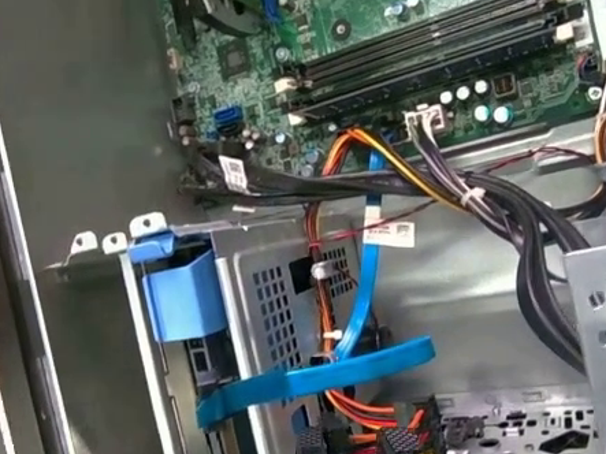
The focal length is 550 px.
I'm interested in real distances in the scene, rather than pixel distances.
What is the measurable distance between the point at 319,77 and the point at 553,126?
128 millimetres

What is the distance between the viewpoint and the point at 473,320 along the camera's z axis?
0.310 m

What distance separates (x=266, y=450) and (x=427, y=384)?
15.2cm

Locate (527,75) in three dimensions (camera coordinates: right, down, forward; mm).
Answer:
(113, -76, 271)

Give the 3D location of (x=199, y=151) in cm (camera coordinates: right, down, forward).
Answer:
(-5.7, -4.2, 30.2)

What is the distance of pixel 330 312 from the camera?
26.8cm

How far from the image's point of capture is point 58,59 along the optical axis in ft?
0.878

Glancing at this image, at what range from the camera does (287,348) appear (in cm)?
23.4

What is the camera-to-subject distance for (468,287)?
1.016ft

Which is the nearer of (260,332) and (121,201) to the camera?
(260,332)

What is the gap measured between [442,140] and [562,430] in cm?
15.9

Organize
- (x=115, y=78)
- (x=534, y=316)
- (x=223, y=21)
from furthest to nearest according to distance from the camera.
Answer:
(x=115, y=78), (x=223, y=21), (x=534, y=316)

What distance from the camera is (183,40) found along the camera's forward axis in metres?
0.346

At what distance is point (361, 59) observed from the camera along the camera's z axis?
0.301 m

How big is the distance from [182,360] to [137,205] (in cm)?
12.5

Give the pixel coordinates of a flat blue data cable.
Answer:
(320, 380)

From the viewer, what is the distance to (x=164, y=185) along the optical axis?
0.331 metres

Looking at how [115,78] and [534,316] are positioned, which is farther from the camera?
[115,78]
